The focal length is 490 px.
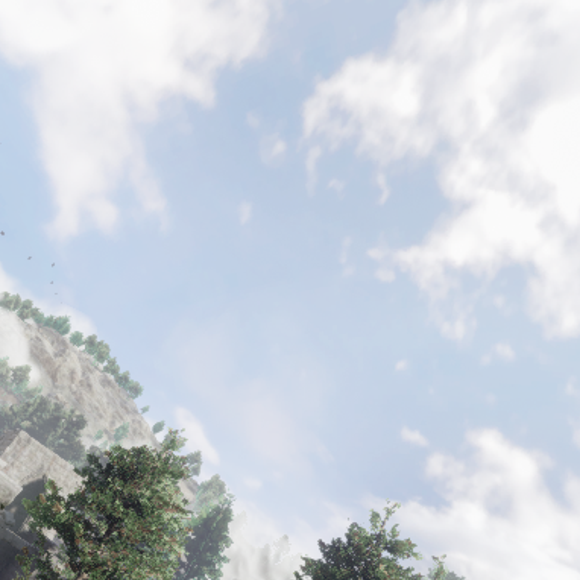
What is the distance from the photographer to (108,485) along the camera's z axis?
1439 cm

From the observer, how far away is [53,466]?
1135 inches

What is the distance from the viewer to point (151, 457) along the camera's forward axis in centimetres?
1539

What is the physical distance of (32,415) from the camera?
61951mm

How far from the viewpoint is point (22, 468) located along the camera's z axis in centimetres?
2751

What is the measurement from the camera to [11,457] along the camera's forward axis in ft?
89.5

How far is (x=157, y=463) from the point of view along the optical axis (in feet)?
51.5

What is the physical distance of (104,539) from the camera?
13803 mm

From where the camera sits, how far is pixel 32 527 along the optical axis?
13.7 meters
